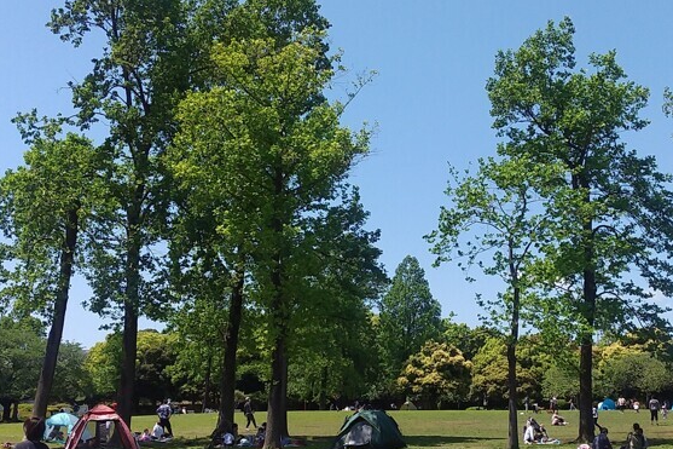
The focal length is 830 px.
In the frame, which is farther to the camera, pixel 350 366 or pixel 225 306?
pixel 350 366

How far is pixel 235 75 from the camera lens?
111 feet

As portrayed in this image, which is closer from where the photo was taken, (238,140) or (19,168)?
(238,140)

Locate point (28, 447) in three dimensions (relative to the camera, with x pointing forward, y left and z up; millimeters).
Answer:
(12608, 4399, -3208)

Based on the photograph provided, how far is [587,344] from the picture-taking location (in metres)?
33.8

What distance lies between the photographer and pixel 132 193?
3958 cm

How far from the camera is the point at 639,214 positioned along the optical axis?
35419 mm

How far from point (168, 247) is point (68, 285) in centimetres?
459

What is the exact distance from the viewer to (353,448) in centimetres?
3350

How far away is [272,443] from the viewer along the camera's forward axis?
33.9 m

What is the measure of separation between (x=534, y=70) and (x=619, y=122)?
4389mm

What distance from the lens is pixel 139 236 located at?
1539 inches

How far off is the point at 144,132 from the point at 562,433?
2754 cm

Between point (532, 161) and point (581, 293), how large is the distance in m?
6.10

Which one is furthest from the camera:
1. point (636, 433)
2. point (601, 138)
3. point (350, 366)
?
point (350, 366)

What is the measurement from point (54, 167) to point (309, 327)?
14.3m

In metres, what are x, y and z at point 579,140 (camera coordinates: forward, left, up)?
(35.46, -10.71, 3.69)

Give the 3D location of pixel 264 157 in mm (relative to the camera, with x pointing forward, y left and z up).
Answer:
(32226, 2720, 2551)

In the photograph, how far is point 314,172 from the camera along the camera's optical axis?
31952mm

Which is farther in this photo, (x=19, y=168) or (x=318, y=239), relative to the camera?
(x=19, y=168)

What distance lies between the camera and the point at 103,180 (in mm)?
38639

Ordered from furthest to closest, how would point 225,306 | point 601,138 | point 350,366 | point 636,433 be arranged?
point 350,366 → point 225,306 → point 601,138 → point 636,433

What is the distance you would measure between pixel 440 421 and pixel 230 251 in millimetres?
29533
